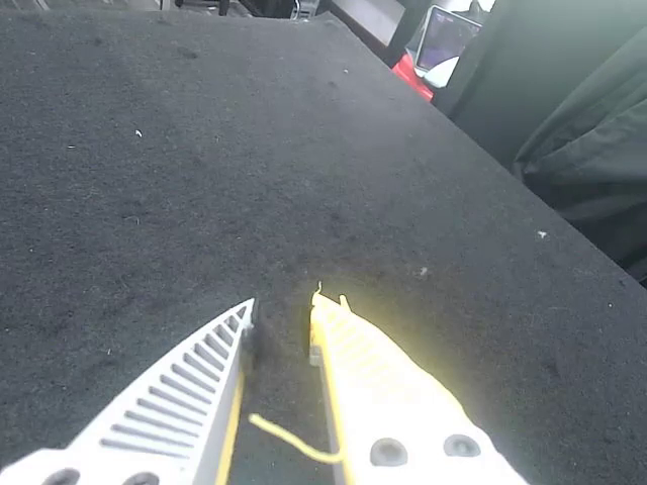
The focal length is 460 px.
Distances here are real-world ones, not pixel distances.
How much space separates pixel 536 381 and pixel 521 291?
7.4cm

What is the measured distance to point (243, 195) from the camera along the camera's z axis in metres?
0.300

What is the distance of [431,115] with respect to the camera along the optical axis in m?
0.477

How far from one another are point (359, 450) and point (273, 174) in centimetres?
26.3

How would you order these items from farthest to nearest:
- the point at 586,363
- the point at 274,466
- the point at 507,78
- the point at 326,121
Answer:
1. the point at 507,78
2. the point at 326,121
3. the point at 586,363
4. the point at 274,466

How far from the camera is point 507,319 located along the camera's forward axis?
0.310 meters

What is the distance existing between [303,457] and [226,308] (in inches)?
3.17

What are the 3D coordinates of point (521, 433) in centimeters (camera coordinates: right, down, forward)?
(11.3, 10.8, 25.2)

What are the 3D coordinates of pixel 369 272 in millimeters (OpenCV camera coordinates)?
(36, 23, 293)

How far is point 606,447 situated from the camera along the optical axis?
266 mm

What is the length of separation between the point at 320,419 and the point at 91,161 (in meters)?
0.197

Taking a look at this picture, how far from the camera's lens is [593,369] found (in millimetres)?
307

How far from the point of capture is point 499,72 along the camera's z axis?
1.962 feet

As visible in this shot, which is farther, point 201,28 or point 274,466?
point 201,28

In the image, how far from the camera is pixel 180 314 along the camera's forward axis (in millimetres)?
228

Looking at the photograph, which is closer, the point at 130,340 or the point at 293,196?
the point at 130,340

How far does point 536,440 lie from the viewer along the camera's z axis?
25.3 centimetres

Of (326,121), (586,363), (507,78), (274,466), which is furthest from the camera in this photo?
(507,78)

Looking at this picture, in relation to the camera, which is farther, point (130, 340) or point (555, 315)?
point (555, 315)

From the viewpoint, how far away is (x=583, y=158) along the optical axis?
49.5cm

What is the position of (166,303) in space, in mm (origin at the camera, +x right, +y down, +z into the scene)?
(-73, 34, 230)

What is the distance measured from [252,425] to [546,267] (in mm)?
275

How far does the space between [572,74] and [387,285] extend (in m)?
0.404
